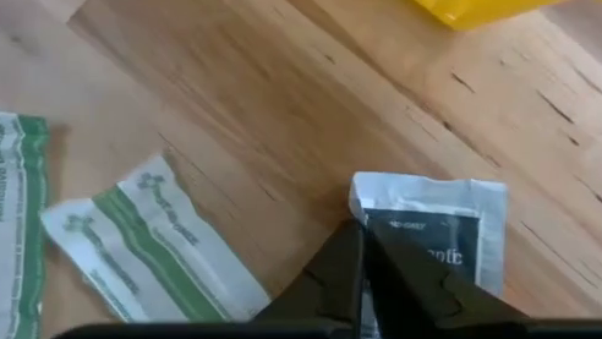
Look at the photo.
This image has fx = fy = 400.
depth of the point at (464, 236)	3 inches.
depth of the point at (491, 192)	3 inches.
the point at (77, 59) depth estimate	3 inches.
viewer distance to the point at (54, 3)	3 inches.
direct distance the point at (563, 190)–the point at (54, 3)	5 inches.
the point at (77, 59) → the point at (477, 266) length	4 inches.
